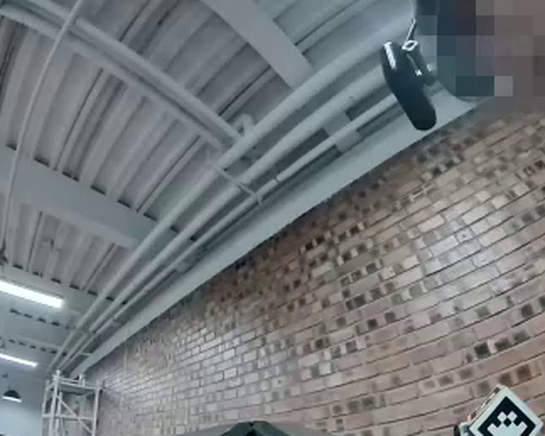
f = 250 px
### how far away is the surface at (x=291, y=392) from the camera in this shot
Options: 0.29 metres | 0.16 metres | 0.55 metres | 1.01 metres
1.01 metres

### How far is the surface at (x=280, y=261) from me, looking through this camera?
Options: 6.21 metres | 0.78 metres | 3.11 metres | 1.55 metres
1.55 metres

### The surface at (x=66, y=117) closer than 0.8 metres to the lens?
Options: No | Yes
No

### I'm trying to figure out if the surface at (x=255, y=257) or the surface at (x=63, y=262) is closer to the camera. Which?
Options: the surface at (x=255, y=257) | the surface at (x=63, y=262)
the surface at (x=255, y=257)

### How far does the surface at (x=216, y=85) lie from the point of view of this shot?
Options: 1.63 metres | 3.41 metres
1.63 metres

